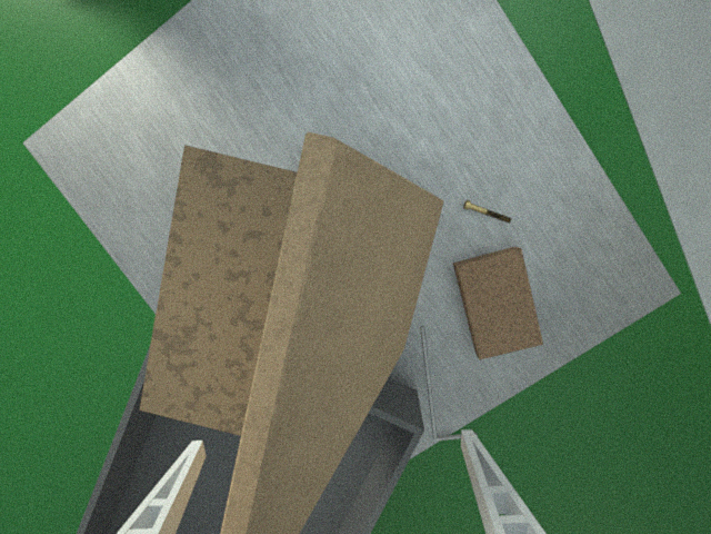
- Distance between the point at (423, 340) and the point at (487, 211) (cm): 9.4
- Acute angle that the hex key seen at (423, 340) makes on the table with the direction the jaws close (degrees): 85
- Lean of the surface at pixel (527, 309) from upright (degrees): 90
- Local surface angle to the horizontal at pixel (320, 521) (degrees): 0
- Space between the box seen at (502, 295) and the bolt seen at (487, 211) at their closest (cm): 1.6
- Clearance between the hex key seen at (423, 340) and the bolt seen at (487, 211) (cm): 8.1
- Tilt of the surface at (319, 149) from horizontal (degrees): 13
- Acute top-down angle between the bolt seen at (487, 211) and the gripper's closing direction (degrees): 23
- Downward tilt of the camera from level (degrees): 80
